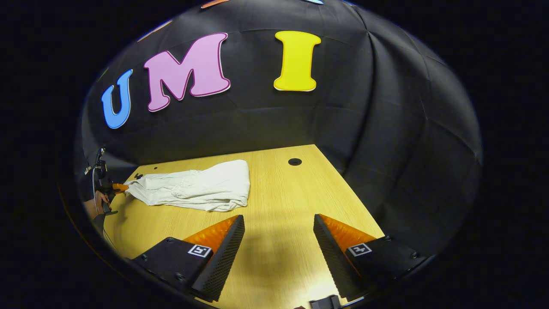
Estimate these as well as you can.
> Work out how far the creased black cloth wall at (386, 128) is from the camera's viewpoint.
44.7 centimeters
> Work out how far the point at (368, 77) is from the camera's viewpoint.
40.2 centimeters
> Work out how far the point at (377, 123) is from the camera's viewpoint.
47.6 centimeters
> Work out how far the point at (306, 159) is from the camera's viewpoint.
56.3 centimeters
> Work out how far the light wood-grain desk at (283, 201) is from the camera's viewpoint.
38.0 centimeters
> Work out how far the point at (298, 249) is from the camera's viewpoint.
23.7 centimeters
